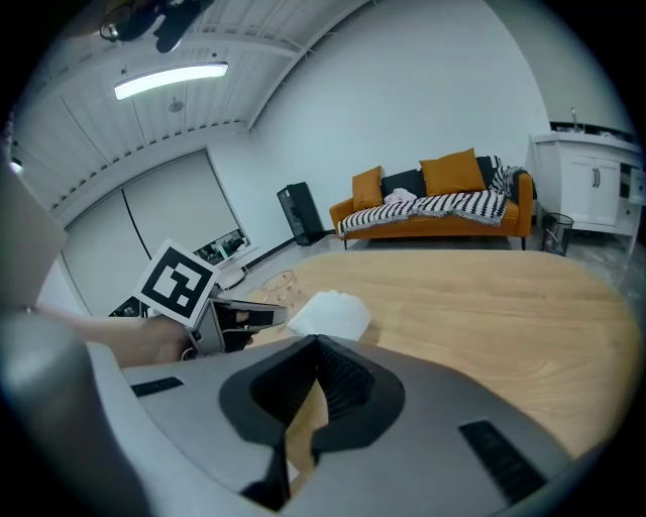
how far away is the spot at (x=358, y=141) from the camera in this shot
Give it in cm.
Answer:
150.1 cm
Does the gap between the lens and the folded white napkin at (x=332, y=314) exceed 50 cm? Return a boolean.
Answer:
false
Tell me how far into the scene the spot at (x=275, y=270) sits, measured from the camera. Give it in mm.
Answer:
2190 mm
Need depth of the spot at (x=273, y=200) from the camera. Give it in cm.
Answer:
297.6 cm
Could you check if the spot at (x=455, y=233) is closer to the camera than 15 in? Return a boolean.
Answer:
false
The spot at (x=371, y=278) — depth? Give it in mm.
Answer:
362 mm
